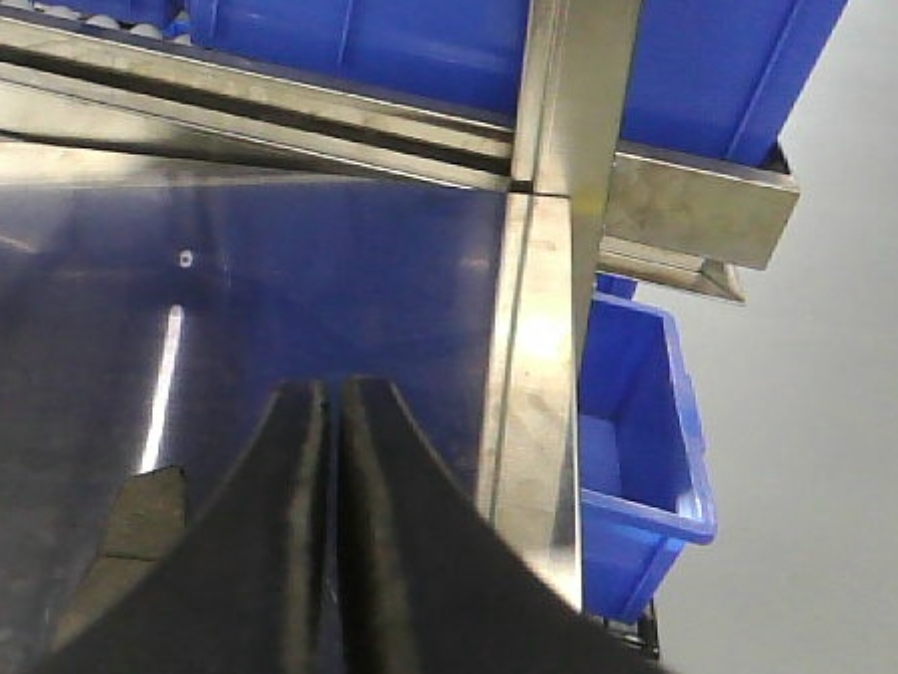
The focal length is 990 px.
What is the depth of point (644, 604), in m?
1.095
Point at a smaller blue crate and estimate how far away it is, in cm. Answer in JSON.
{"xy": [642, 450], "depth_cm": 123.3}
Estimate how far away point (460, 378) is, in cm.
50.1
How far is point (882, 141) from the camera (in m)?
2.358
